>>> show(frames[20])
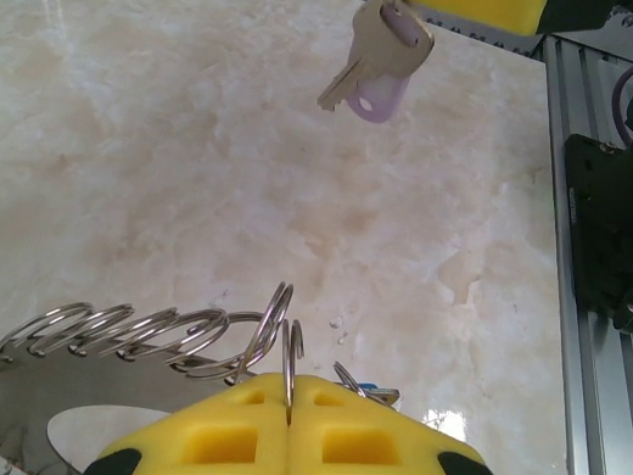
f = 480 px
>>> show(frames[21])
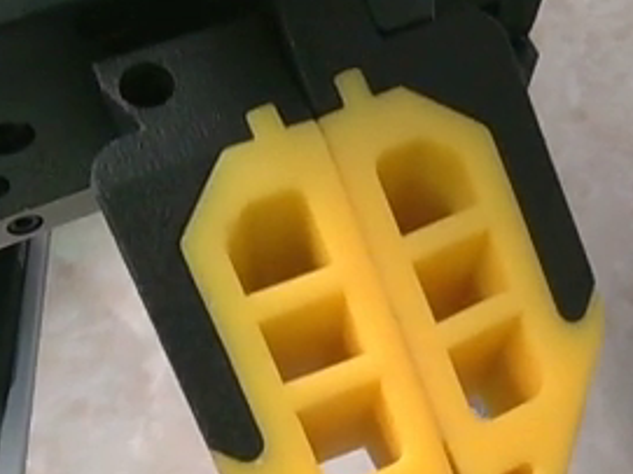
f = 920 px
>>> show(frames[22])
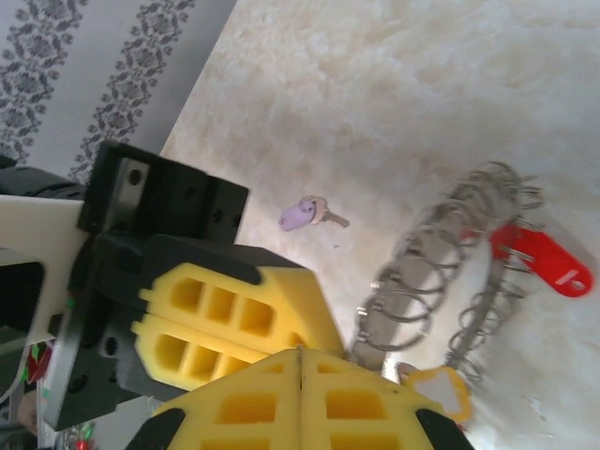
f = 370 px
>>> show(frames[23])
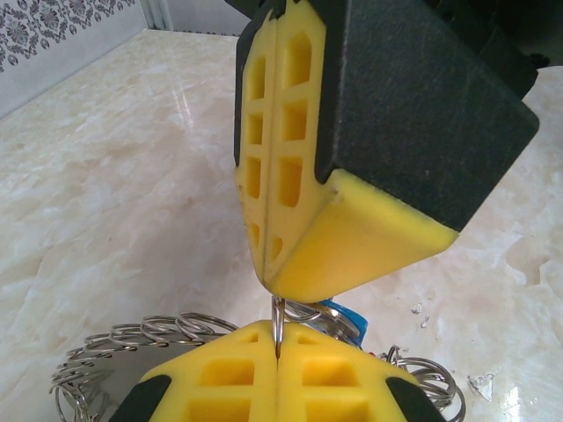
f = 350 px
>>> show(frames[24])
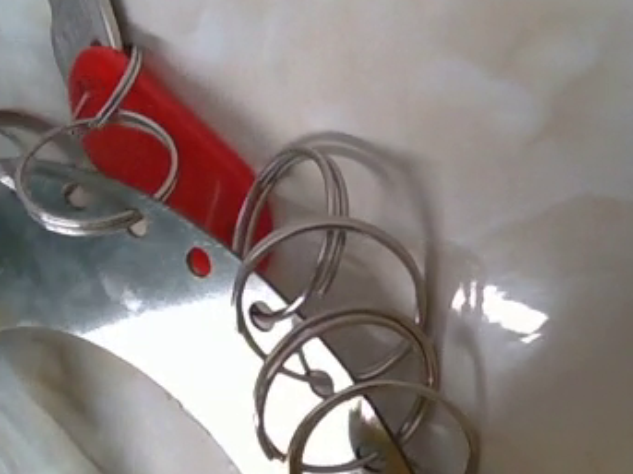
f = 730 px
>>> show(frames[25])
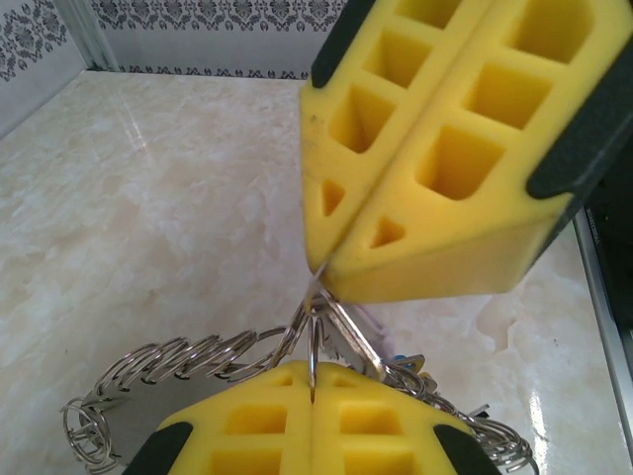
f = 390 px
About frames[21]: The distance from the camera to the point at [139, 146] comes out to 11cm.
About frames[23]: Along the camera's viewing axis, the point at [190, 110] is 45cm out.
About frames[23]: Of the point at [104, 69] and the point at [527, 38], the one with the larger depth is the point at [104, 69].
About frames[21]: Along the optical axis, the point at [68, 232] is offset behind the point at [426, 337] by 36cm.
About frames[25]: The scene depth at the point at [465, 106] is 6cm.
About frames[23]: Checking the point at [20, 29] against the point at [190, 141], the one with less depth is the point at [190, 141].
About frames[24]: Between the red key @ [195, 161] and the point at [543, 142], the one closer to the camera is the point at [543, 142].
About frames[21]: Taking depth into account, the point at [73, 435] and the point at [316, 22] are 31cm apart.
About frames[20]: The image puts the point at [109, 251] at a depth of 29cm.
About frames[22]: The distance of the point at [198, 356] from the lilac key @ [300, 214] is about 25cm.
